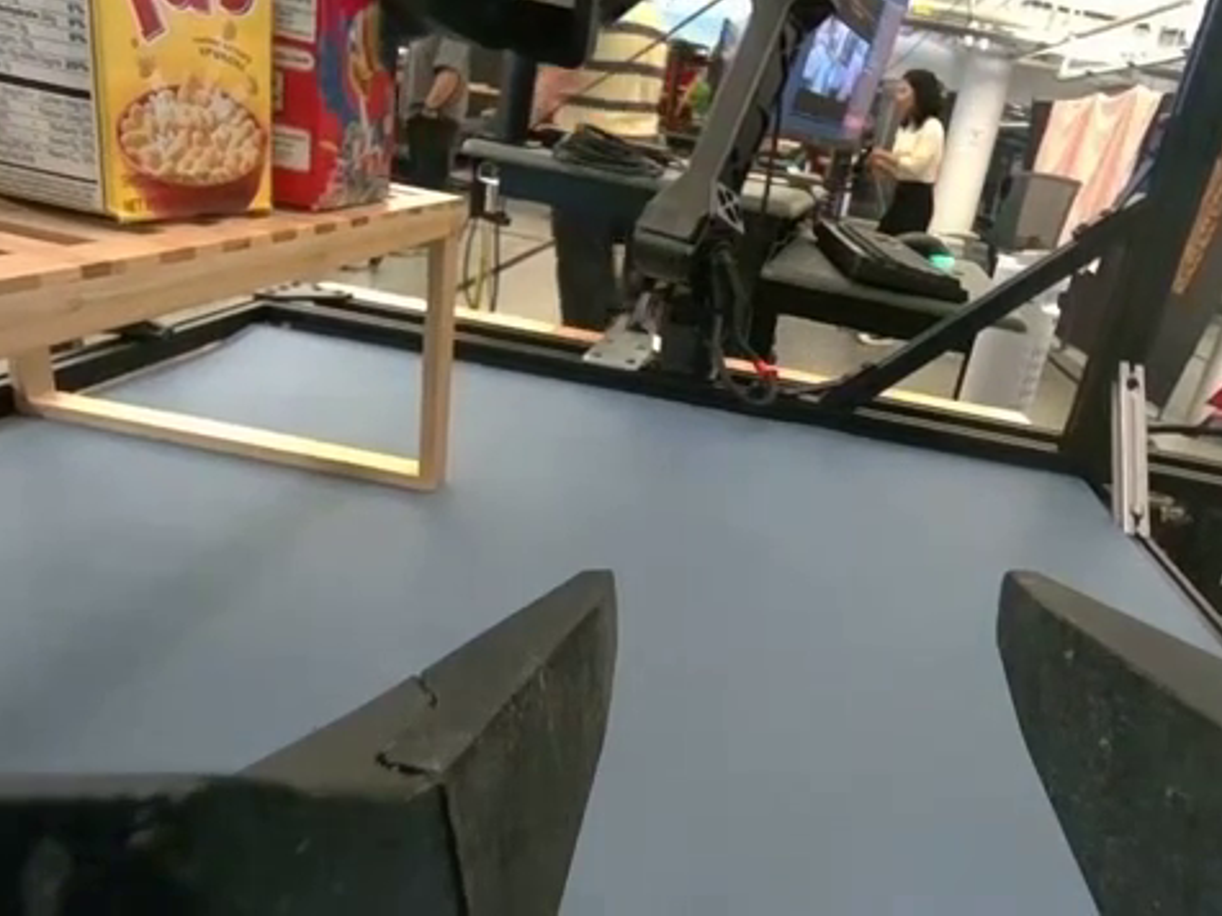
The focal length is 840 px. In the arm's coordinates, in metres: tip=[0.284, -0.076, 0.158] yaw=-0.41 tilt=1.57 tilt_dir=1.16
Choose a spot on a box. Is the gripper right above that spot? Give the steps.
Box: at (119, 70)
Going straight down, the gripper lands: below the picture
Gap right in the picture ≈ -0.194 m
Gap up in the picture ≈ 0.153 m
Picture right, in the arm's axes = (cos(yaw), sin(yaw)) = (cos(-0.41), sin(-0.41)) = (0.917, -0.399)
Picture up, in the arm's axes = (-sin(yaw), cos(yaw)) = (0.399, 0.917)
Move = gap right × picture right + gap up × picture up = -0.194 × (0.917, -0.399) + 0.153 × (0.399, 0.917) = (-0.117, 0.218) m
Target = tip + move = (0.284, -0.076) + (-0.117, 0.218) = (0.167, 0.142) m
Distance to move = √((-0.117)² + 0.218²) = 0.247 m
Lined up (within 0.02 m)? 0.247 ≥ 0.02, so no
